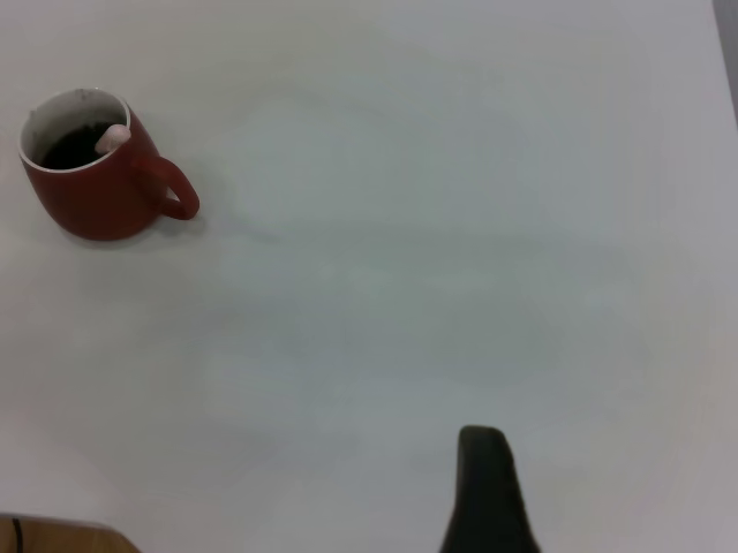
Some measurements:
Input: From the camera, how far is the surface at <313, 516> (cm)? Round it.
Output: Its depth is about 46 cm.
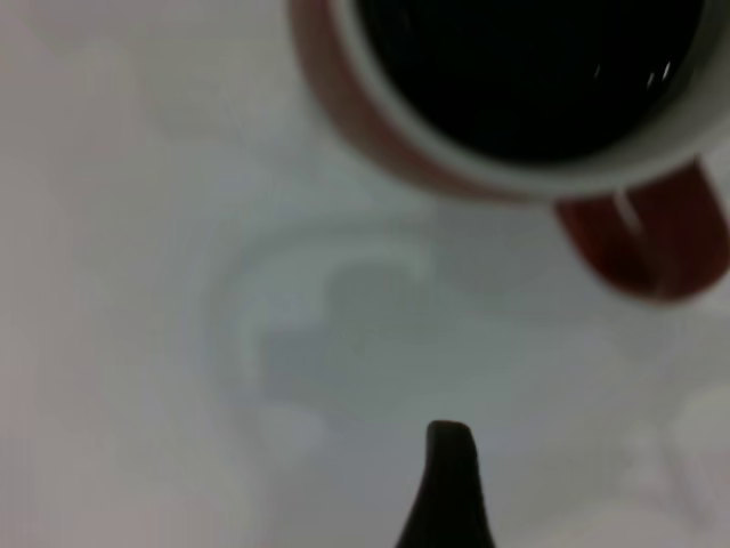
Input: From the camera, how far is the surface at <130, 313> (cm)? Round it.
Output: Its depth is about 22 cm.
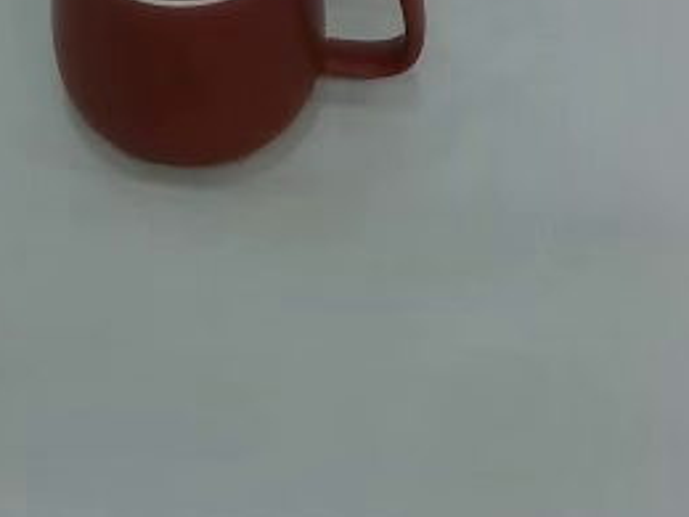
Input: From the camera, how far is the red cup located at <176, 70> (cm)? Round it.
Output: Its depth is about 51 cm.
